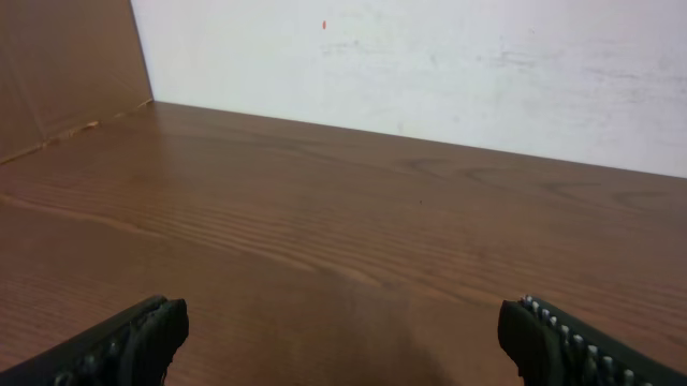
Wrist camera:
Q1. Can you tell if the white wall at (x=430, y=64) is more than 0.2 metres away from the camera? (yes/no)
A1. Yes

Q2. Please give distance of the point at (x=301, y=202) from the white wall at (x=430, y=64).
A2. Approx. 0.299 metres

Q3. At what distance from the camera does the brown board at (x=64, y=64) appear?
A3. Approx. 0.511 metres

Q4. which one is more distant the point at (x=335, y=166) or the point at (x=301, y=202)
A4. The point at (x=335, y=166)

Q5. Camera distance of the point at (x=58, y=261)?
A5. Approx. 0.318 metres

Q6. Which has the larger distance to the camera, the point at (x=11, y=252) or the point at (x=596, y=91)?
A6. The point at (x=596, y=91)

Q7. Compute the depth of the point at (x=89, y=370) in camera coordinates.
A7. Approx. 0.062 metres

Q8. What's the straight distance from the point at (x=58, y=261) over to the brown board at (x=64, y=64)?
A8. Approx. 0.352 metres

